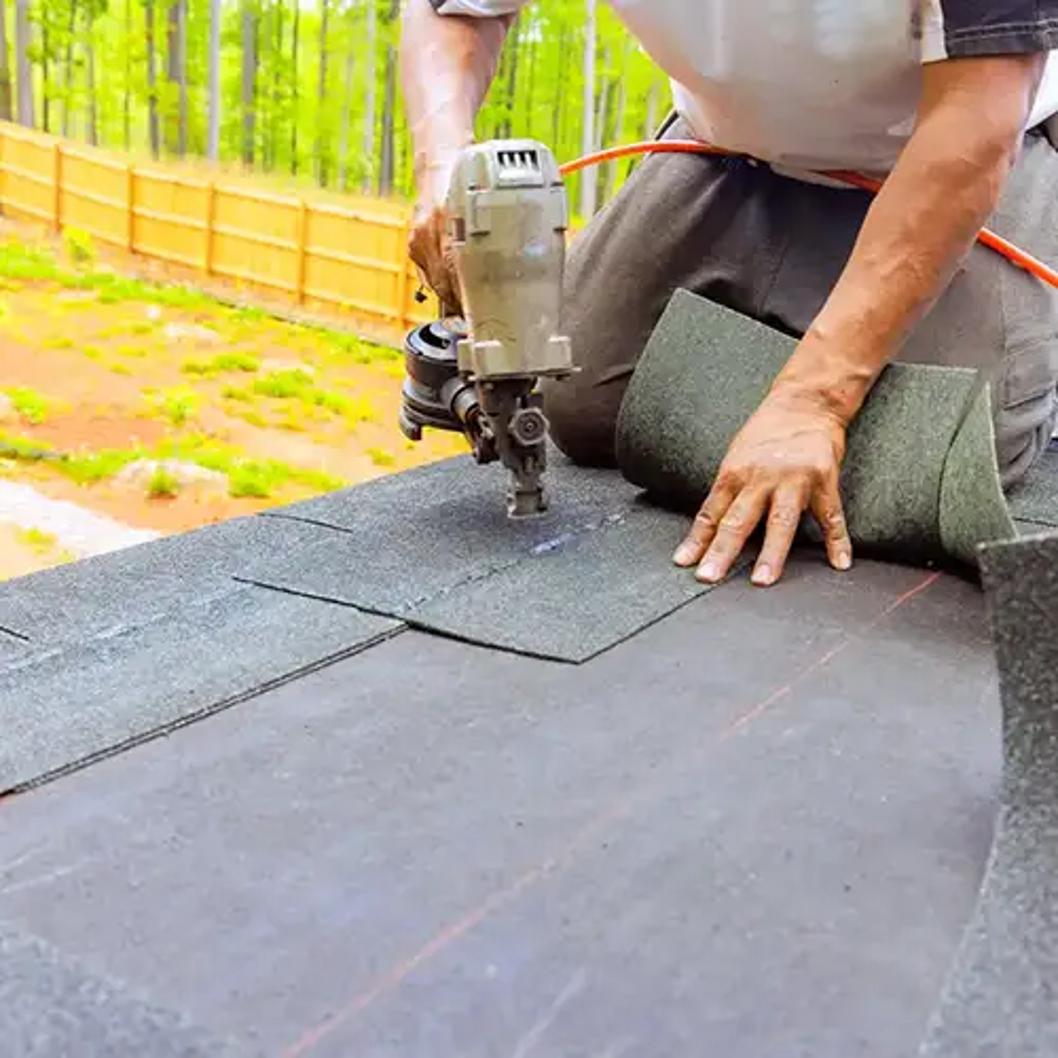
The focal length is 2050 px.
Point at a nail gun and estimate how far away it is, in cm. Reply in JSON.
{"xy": [498, 318], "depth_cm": 148.5}
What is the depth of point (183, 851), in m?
1.041
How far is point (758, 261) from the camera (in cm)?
170.9
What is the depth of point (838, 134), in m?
1.601
